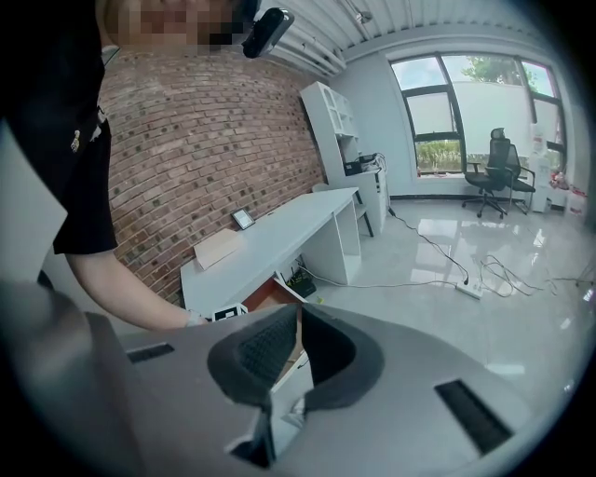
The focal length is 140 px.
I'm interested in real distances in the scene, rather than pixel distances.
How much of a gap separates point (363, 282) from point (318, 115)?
179.2 cm

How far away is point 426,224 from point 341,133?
153.2cm

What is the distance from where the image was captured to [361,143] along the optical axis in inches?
82.05

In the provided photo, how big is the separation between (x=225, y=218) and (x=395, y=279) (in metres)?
1.386

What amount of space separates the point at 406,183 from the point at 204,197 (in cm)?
288.6

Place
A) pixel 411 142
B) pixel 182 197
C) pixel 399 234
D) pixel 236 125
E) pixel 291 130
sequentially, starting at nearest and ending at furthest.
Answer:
pixel 182 197 → pixel 236 125 → pixel 291 130 → pixel 399 234 → pixel 411 142

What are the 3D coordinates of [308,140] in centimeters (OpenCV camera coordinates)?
(13.3, -115.8, 147.9)

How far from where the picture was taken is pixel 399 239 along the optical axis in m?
1.379

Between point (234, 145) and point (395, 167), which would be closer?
point (234, 145)

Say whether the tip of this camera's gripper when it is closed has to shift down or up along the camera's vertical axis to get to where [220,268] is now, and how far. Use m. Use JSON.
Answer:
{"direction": "down", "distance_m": 0.076}

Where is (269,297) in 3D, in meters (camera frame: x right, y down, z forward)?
(-0.132, 0.282, 0.629)

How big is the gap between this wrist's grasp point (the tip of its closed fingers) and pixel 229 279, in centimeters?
42.7

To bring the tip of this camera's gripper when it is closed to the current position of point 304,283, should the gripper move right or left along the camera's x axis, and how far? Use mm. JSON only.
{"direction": "right", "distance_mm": 75}

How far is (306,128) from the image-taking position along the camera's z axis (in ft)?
4.720

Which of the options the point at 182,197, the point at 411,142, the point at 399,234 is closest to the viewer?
the point at 182,197

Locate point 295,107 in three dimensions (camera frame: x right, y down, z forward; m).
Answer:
(-0.021, -1.490, 1.276)

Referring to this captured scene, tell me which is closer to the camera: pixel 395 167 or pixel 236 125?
pixel 236 125

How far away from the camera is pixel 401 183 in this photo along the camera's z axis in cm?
207.7

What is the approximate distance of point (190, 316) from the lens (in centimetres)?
25.4

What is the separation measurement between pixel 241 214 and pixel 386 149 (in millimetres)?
2511

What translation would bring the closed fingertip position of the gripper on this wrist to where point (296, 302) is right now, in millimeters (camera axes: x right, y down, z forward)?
(3, 223, 465)

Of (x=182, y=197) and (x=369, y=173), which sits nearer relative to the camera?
(x=182, y=197)

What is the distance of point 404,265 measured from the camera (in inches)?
42.23

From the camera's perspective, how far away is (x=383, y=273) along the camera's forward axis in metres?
1.103

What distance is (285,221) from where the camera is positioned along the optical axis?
80.6 cm

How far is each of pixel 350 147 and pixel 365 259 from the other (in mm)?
1676

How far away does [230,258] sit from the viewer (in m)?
0.594
